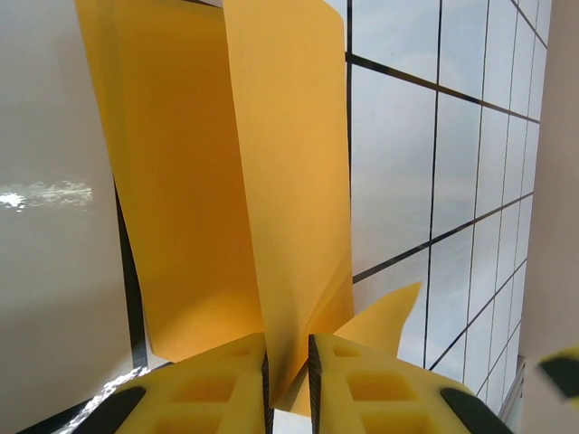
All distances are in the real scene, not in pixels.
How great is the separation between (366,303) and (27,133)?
15.8 centimetres

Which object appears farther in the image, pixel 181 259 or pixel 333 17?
pixel 333 17

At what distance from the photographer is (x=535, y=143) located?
1.628ft

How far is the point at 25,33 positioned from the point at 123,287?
0.059 meters

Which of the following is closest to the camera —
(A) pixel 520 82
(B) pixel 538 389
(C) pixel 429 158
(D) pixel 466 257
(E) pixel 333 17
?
(E) pixel 333 17

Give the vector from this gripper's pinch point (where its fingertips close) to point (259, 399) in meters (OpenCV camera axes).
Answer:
(-0.006, -0.003, -0.032)

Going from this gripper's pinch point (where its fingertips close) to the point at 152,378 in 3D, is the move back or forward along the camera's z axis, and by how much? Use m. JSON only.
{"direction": "back", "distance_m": 0.028}

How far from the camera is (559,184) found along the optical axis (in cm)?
56.7

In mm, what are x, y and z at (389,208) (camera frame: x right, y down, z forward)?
(54, -6, 191)

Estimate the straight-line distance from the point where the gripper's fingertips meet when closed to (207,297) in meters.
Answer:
0.032

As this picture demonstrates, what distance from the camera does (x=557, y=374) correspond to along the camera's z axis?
13.0cm

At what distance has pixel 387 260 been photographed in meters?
0.197

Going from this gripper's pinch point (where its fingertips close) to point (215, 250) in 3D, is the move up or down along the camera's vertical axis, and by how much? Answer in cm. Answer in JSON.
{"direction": "up", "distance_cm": 2.4}

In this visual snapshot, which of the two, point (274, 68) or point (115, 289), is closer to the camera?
point (115, 289)

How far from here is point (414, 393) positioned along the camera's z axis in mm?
62

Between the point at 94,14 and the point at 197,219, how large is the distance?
5.5cm

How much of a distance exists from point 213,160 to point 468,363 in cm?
35.0

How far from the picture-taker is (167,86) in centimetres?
9.3

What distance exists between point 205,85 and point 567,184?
2.148 ft

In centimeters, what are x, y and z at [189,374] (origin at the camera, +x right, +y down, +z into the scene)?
(-1.9, 3.0, 6.9)

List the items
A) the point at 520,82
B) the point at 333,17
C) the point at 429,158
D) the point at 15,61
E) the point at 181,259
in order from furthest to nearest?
the point at 520,82
the point at 429,158
the point at 333,17
the point at 181,259
the point at 15,61

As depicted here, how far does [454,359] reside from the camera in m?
0.311

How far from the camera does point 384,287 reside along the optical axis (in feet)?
0.646

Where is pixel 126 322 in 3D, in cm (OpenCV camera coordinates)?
(-4.2, 2.7, 9.2)

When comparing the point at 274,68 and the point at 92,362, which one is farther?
the point at 274,68

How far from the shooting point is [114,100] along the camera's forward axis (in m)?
0.084
